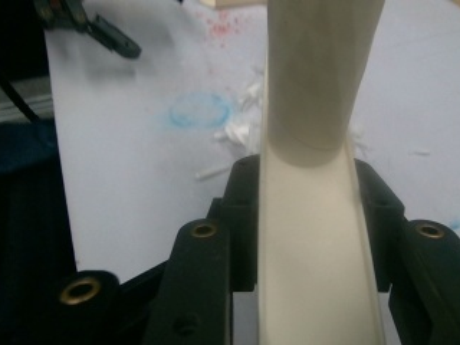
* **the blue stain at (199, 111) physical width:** 51 mm
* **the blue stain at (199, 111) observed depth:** 256 mm
